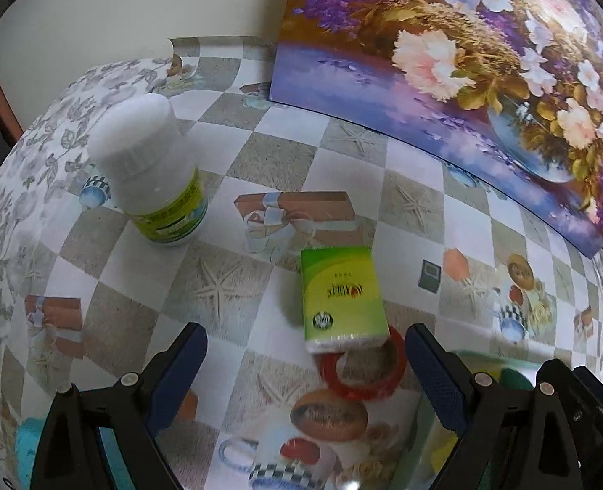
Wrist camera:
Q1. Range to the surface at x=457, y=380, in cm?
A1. Approx. 6.6 cm

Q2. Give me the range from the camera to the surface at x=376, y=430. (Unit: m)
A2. Approx. 0.141 m

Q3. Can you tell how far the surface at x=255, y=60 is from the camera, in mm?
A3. Approx. 264 mm

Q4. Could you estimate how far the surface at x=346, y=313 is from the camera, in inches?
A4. Approx. 5.4 in

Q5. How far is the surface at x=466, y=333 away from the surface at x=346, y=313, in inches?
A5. Approx. 4.9 in

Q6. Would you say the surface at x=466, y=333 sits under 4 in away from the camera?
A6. No

